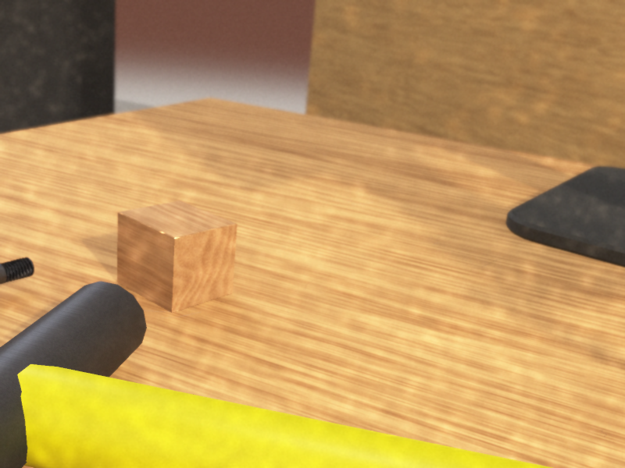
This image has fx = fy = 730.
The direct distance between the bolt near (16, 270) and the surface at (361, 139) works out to 397 millimeters.
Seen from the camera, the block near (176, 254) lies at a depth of 269 millimeters.
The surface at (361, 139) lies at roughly 629 millimeters from the camera.
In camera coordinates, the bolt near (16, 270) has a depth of 277 millimeters.
